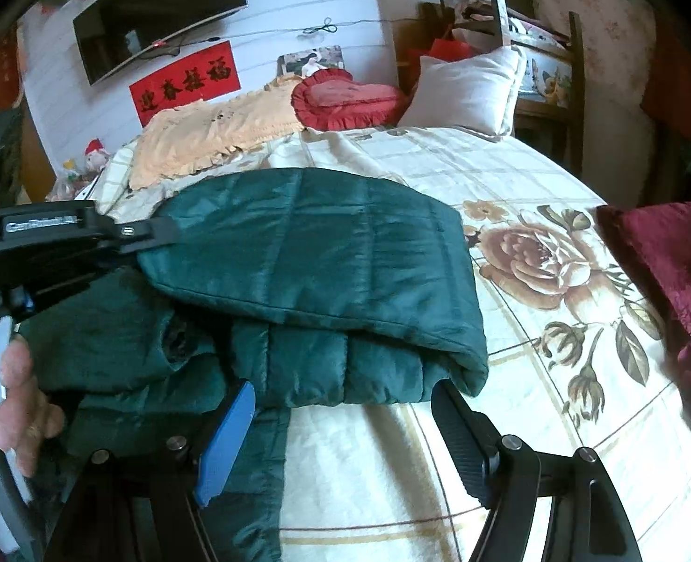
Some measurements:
1. Does the camera see the surface at (323, 135) at a greater distance than the surface at (267, 375)?
yes
2. how much farther is the surface at (513, 315) compared to the surface at (471, 291)
Use m.
~0.045 metres
3. Is the separation between the surface at (121, 437) and the camera under 0.3 metres?
yes
4. Any idea how far the surface at (267, 375) is from the surface at (323, 135)? Use m.
~0.634 metres
